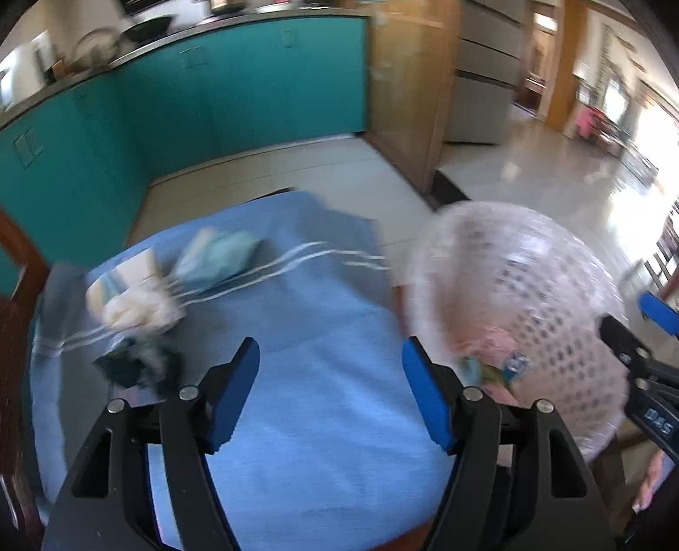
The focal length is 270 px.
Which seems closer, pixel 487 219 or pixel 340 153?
pixel 487 219

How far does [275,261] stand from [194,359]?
0.12 meters

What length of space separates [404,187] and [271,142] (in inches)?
30.07

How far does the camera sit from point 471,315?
0.34 metres

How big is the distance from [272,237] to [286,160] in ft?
3.79

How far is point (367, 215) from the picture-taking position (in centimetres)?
100.6

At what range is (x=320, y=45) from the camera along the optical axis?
94.3 cm

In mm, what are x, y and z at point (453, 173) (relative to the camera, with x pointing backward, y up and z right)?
(-1237, 535, 600)

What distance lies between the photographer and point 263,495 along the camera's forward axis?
0.449ft

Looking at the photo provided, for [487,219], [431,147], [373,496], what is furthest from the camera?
[431,147]

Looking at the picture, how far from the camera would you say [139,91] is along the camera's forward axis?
2.512 ft

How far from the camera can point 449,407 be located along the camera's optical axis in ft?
0.22

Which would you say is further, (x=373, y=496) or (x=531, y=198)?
(x=531, y=198)

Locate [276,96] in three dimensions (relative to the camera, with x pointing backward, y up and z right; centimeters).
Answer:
(-110.0, 90.7, -30.9)

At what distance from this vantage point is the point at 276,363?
0.20 m

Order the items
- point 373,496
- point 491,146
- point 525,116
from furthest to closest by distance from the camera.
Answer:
point 525,116 → point 491,146 → point 373,496

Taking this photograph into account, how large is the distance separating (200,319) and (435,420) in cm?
22.7

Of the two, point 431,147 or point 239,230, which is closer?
point 239,230

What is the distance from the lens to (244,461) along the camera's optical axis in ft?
0.50

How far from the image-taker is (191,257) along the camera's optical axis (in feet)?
0.71

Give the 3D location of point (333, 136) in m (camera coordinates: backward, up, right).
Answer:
(-1.395, 0.802, -0.032)

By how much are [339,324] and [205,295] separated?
0.14 m
